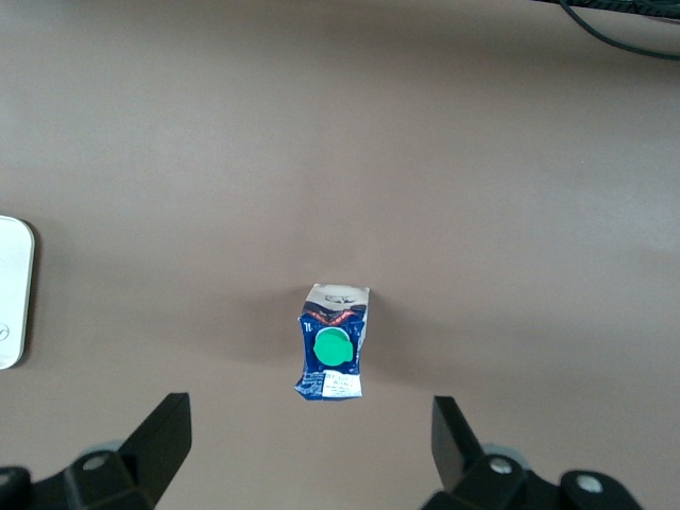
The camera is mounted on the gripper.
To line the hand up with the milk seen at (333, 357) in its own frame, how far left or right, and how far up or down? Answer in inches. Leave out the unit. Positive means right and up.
[0.2, -2.2]
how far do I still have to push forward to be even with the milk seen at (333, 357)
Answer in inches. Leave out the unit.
8.1
